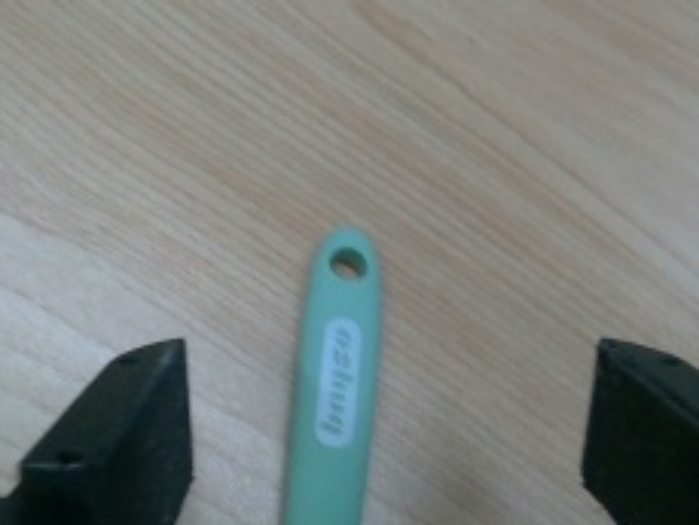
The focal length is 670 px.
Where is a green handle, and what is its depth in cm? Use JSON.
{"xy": [331, 480], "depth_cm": 11.6}
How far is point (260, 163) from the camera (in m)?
0.142
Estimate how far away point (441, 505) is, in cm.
12.4
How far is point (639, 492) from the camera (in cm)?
8.4
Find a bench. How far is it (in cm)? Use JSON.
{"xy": [639, 160], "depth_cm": 16.2}
